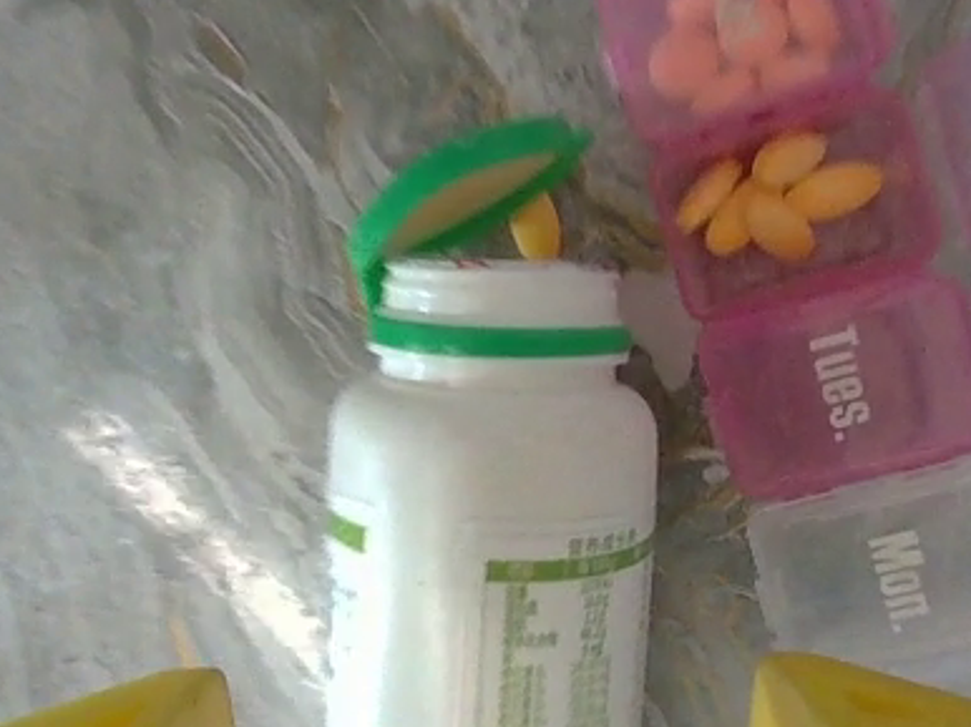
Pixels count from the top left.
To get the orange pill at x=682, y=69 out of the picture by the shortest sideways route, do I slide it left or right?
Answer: right
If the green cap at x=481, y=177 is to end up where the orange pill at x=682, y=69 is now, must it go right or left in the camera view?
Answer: right
